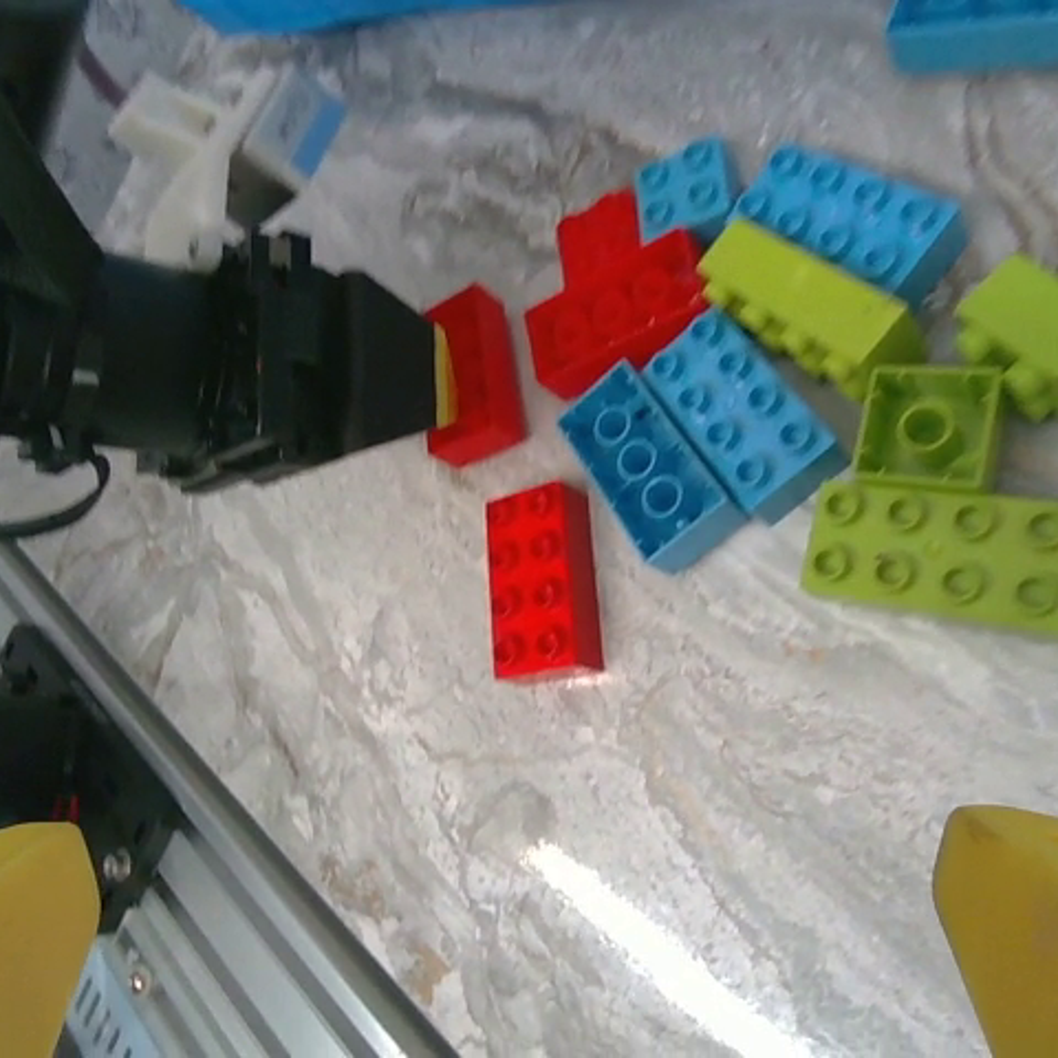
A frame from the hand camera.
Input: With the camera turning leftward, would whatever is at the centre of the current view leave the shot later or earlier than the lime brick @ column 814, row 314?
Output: later
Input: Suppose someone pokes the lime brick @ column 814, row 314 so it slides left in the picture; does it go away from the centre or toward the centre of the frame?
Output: toward the centre
